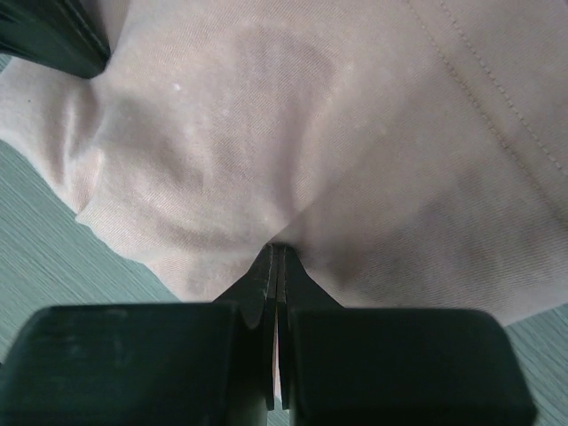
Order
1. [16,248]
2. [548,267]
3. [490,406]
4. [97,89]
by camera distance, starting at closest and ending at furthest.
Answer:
[490,406], [548,267], [97,89], [16,248]

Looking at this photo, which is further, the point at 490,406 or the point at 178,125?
the point at 178,125

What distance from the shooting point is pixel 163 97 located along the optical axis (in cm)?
13.2

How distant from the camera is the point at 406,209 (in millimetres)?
128

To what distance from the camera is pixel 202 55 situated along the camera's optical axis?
0.405ft

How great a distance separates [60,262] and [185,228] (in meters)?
0.126

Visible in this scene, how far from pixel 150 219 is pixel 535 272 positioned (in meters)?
0.141

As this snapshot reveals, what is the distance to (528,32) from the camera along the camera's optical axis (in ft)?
0.322

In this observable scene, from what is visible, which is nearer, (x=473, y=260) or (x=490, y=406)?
(x=490, y=406)

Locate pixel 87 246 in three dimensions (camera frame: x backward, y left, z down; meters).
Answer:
(-0.198, 0.114, 0.019)

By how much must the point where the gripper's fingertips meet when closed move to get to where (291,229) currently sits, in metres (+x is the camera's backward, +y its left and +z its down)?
(0.012, -0.005, -0.011)

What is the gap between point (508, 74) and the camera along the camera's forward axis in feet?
0.338

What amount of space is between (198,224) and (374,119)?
7.6 centimetres

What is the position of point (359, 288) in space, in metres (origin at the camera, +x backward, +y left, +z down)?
(-0.140, -0.030, 0.031)

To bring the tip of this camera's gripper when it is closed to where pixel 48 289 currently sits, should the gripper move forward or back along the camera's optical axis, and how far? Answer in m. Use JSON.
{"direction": "forward", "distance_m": 0.074}

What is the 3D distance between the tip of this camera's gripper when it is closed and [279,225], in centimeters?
1.9

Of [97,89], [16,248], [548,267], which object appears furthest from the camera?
[16,248]

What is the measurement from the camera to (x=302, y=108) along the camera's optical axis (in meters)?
0.121

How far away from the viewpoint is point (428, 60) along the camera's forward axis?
0.108m

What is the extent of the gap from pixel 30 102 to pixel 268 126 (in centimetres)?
10.4

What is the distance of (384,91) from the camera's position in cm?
11.5

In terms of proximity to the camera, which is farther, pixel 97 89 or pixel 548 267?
pixel 97 89

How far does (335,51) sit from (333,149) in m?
0.033

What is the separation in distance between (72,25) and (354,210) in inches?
4.58

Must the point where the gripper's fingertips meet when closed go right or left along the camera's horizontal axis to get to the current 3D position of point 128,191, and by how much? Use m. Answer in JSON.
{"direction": "left", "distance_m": 0.057}

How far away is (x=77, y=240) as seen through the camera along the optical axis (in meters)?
0.199

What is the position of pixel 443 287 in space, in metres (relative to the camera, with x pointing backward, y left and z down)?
(-0.130, -0.059, 0.028)
